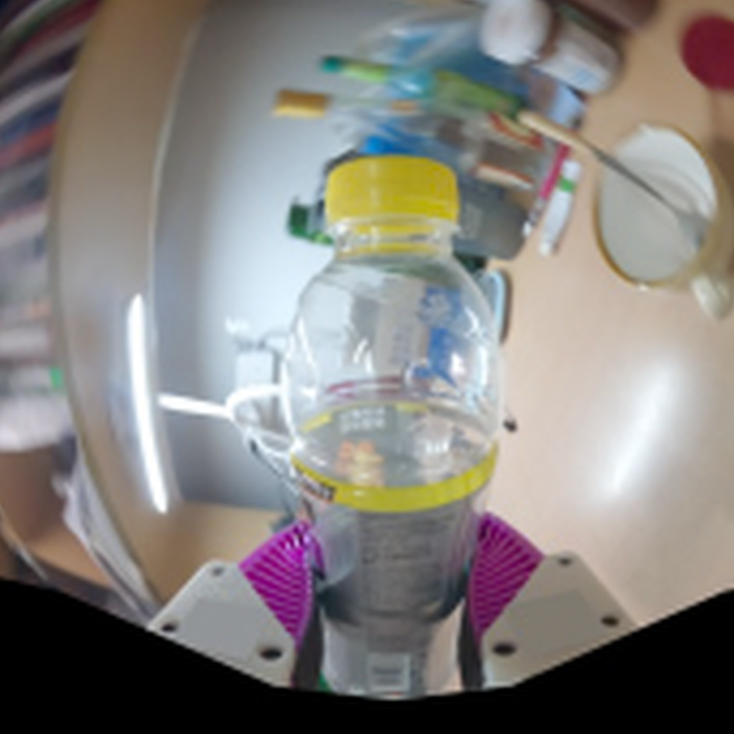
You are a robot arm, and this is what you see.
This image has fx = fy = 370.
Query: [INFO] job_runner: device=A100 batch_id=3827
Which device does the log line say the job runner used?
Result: The log line gives the device as A100.
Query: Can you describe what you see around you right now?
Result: I'm looking down at a pale tabletop, with a clear plastic bottle with a yellow cap right in front of me between my purple fingers. Beyond it there is a cluttered pile of colourful items, and to the right is a white mug with a utensil in it. A grey surface and a white cable are on the left.
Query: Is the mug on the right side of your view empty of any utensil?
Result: No, a utensil is sticking out of it.
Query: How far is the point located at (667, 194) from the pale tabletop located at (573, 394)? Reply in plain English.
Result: Roughly 188 mm.
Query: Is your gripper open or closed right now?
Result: Partly open, around a bottle
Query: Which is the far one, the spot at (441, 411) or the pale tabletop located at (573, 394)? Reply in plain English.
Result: My answer is the pale tabletop located at (573, 394).
